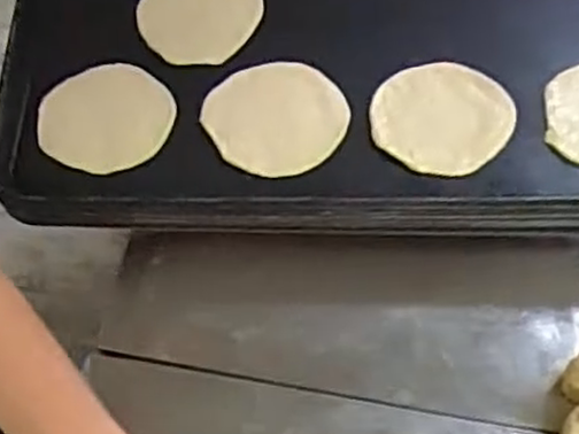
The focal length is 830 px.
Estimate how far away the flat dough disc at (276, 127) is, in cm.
68.8
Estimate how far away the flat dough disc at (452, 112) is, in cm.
67.2
